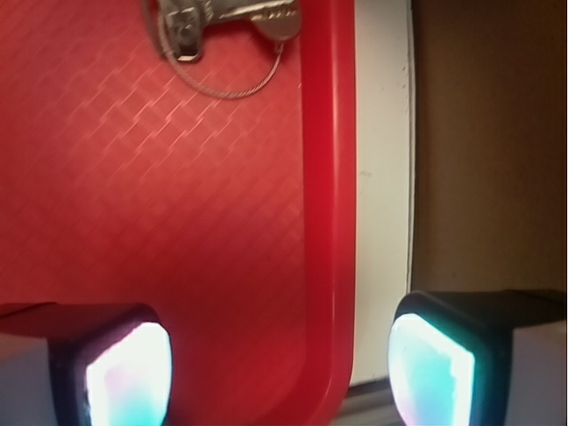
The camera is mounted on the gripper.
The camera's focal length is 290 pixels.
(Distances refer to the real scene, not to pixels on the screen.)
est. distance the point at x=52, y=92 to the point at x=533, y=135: 17.3 centimetres
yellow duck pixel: Not visible
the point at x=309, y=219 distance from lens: 13.0 centimetres
